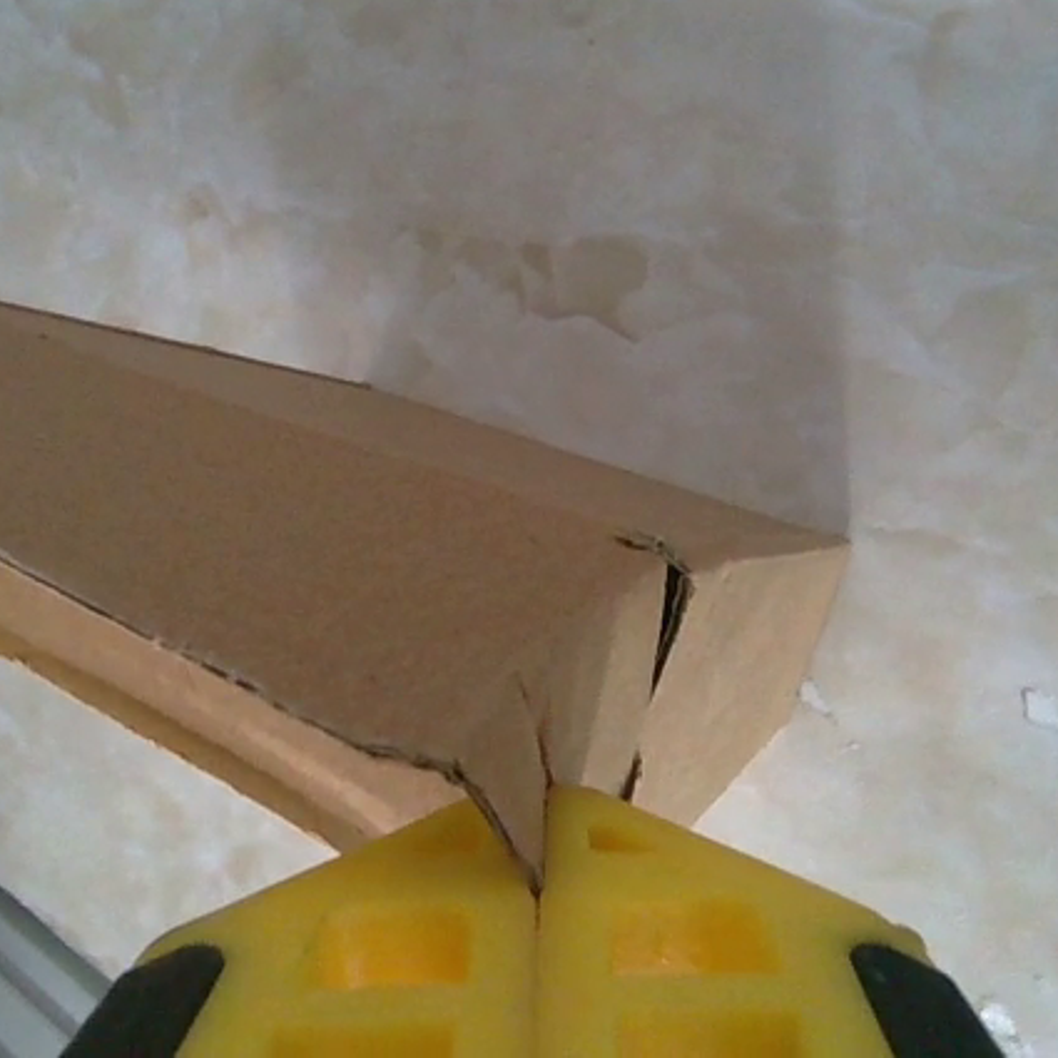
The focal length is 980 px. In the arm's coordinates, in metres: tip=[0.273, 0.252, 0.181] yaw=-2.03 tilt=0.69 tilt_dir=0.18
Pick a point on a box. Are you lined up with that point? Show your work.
Box: at (382, 608)
Spot straight below the gripper: (820, 665)
Gap right in the image ≈ -0.007 m
Gap up in the image ≈ 0.022 m
Image right, in the arm's axes = (cos(yaw), sin(yaw)) = (cos(-2.03), sin(-2.03)) = (-0.443, -0.896)
Image up, in the arm's axes = (-sin(yaw), cos(yaw)) = (0.896, -0.443)
Move = gap right × image right + gap up × image up = -0.007 × (-0.443, -0.896) + 0.022 × (0.896, -0.443) = (0.023, -0.003) m
New position = tip + move = (0.273, 0.252) + (0.023, -0.003) = (0.296, 0.249) m
Distance to move = √(0.023² + (-0.003)²) = 0.023 m
Lined up (within 0.02 m)? 0.023 ≥ 0.02, so no
